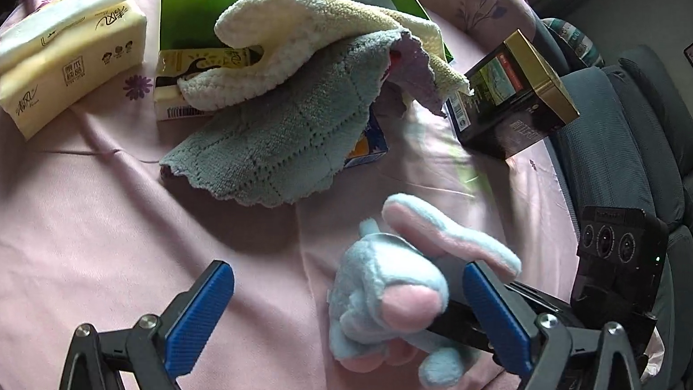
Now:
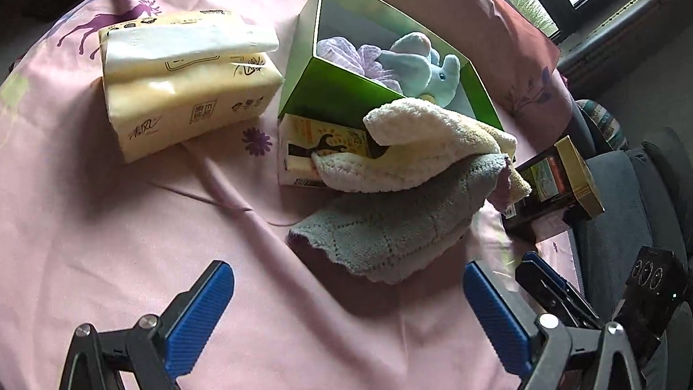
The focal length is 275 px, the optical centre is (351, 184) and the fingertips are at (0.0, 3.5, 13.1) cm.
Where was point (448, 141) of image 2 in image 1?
[304, 18]
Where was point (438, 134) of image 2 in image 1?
[291, 14]
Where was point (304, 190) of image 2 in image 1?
[183, 121]
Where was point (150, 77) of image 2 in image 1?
[29, 56]
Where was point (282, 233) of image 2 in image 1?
[155, 169]
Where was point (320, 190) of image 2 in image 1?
[198, 117]
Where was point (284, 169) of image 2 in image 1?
[153, 102]
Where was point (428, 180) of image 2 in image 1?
[295, 73]
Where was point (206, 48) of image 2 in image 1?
[70, 14]
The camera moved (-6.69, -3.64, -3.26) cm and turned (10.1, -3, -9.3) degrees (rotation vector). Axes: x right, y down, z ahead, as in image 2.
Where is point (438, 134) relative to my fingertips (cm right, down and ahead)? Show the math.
In image 1: (291, 14)
Lens distortion: too large to triangulate
Estimated depth ≈ 16.4 cm
Right of the camera ≈ 5.5 cm
Down from the camera ≈ -3.1 cm
Offset = (right, down, depth) - fingertips = (5.5, -3.1, 16.4) - (0.0, 3.5, 13.1) = (5.5, -6.6, 3.3) cm
Is that point where the fingertips would close? no
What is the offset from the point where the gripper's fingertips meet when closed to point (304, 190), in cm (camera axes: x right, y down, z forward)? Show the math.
In image 1: (183, 121)
Lens distortion: too large to triangulate
Estimated depth ≈ 20.5 cm
Right of the camera = (x - centre x) × depth / focal length = (304 - 351) × 20.5 / 275 = -3.5 cm
Down from the camera = (y - centre y) × depth / focal length = (190 - 184) × 20.5 / 275 = 0.4 cm
Offset = (right, down, depth) - fingertips = (-3.5, 0.4, 20.5) - (0.0, 3.5, 13.1) = (-3.5, -3.1, 7.4) cm
Is that point where the fingertips would close? no
